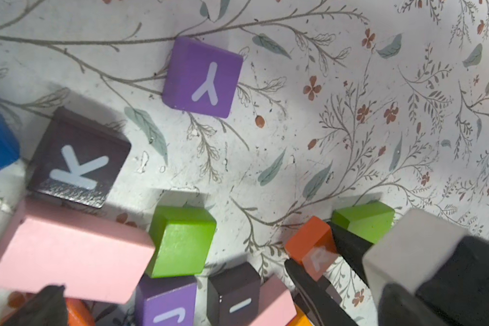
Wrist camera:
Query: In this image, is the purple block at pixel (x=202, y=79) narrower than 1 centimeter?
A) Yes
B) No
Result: B)
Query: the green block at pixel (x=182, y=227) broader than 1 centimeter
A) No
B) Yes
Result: B)
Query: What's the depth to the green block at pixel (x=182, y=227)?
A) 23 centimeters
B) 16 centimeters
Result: B)
